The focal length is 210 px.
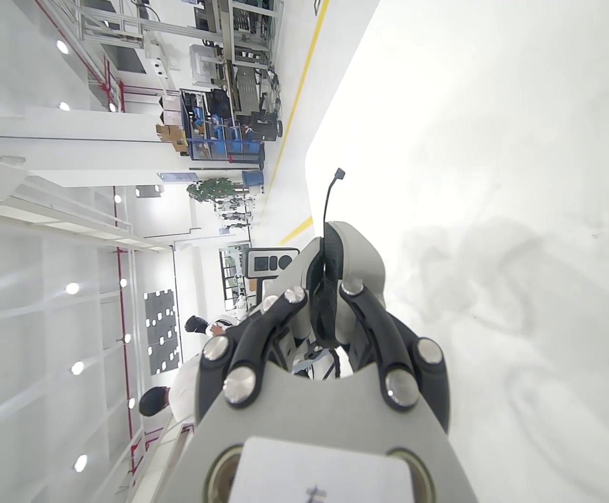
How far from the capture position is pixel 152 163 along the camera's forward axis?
4146mm

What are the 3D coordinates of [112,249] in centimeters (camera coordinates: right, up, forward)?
(-552.0, -36.8, 557.4)

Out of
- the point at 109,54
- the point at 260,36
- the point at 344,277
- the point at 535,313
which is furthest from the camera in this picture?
the point at 109,54

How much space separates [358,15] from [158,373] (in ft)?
25.94

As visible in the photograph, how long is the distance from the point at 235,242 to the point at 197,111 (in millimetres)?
3329

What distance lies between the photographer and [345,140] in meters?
0.36

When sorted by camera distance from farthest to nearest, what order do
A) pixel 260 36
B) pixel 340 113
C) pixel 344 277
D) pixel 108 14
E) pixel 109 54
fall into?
pixel 109 54 → pixel 260 36 → pixel 108 14 → pixel 340 113 → pixel 344 277

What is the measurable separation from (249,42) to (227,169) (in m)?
2.31

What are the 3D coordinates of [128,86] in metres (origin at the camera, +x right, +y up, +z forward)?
(-4.545, 3.461, 4.944)

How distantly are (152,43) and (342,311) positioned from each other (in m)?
5.70

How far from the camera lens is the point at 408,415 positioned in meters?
0.05

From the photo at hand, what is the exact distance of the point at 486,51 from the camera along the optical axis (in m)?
0.15

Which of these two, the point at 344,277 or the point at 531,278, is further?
the point at 531,278

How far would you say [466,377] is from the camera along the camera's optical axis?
0.19m

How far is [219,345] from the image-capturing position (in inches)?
2.74

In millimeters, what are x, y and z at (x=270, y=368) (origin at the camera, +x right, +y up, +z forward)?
(-16, -40, 64)

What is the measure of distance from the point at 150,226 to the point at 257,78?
482.2cm

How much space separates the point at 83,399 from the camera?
12.809 ft

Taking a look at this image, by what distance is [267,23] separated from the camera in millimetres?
3171

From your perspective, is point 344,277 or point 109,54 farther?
point 109,54

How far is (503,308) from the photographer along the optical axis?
0.530 ft

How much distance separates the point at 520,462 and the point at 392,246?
0.666 ft
